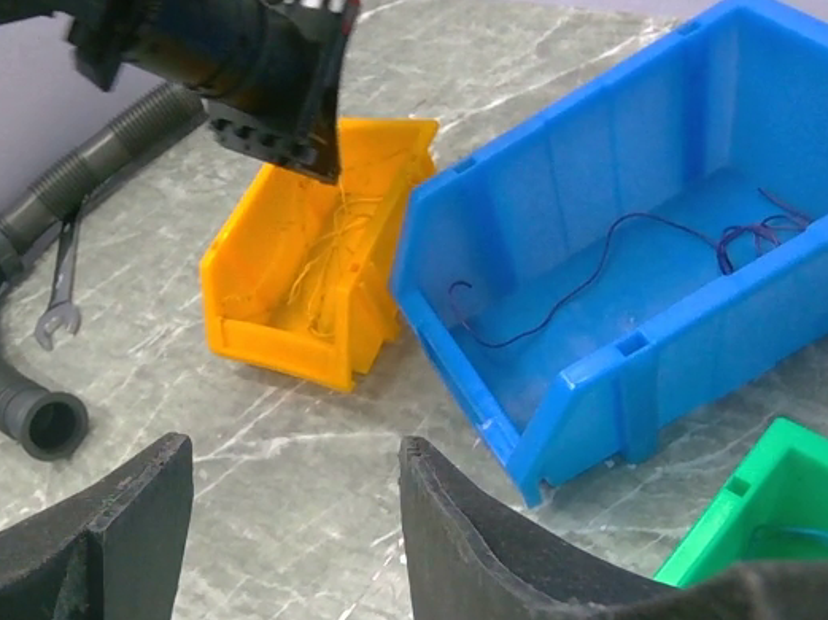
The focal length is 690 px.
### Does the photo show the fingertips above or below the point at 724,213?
below

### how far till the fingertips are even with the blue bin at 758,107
0.27 m

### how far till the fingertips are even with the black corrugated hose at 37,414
0.22 m

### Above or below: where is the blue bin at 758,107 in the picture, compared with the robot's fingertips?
above

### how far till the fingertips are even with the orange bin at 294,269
0.32 m

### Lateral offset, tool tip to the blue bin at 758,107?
right: 0.25 m

